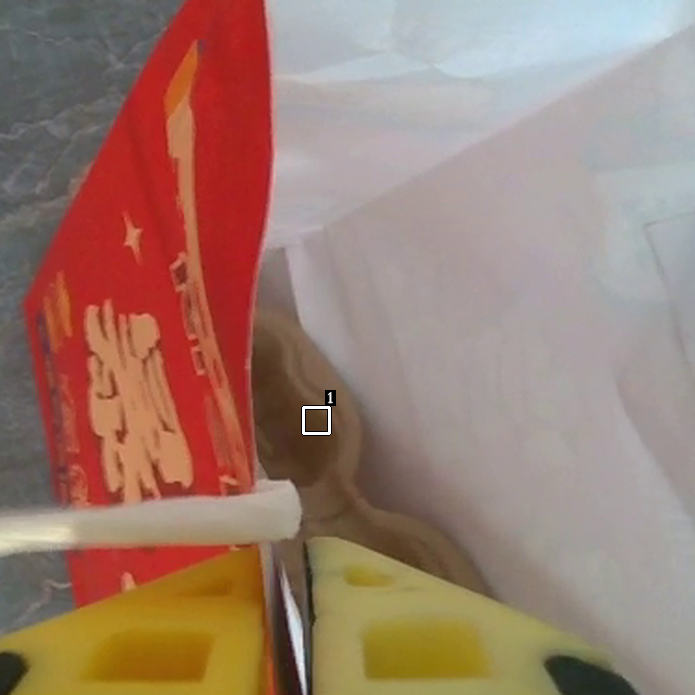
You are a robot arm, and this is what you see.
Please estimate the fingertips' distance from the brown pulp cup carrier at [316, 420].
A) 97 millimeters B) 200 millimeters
B
